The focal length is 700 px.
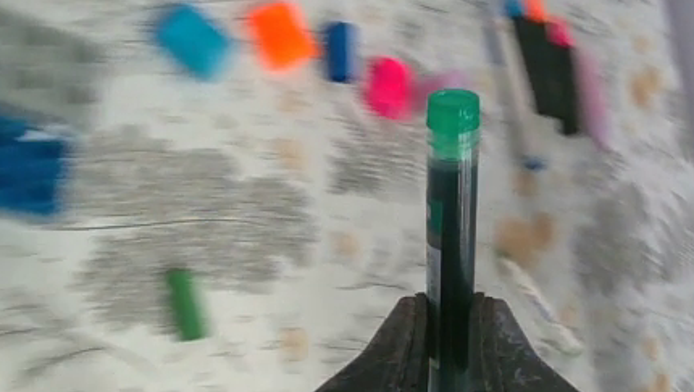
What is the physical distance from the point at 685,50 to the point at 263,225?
60.0 centimetres

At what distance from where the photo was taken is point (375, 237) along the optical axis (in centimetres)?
40.0

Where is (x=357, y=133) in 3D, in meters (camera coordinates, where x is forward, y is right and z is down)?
(0.405, 0.008, -0.036)

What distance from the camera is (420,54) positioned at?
45.1cm

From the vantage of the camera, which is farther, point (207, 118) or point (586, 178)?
point (586, 178)

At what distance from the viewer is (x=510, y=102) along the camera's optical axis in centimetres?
50.3

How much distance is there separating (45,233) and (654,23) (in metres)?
0.636

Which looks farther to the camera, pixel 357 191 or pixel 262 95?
pixel 357 191

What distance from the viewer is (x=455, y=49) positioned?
0.475 metres

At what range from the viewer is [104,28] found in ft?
1.050

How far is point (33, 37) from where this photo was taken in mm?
260

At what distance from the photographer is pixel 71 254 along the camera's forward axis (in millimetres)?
295

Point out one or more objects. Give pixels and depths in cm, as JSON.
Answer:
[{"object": "pen", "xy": [451, 236], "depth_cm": 12.6}]

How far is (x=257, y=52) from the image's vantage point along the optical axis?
0.368m

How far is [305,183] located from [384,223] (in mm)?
58

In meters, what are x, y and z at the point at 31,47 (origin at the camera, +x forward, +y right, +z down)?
(0.259, -0.105, -0.050)

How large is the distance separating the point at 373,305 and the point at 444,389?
0.263 m

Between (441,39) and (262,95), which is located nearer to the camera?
(262,95)
